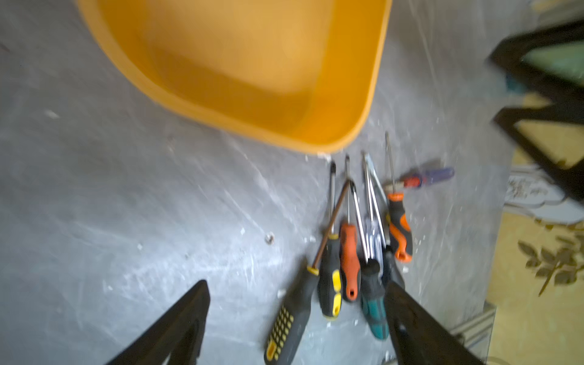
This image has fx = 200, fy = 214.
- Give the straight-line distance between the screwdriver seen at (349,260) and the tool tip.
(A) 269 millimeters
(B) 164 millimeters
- B
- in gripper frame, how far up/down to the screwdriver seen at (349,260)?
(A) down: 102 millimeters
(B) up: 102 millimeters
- A
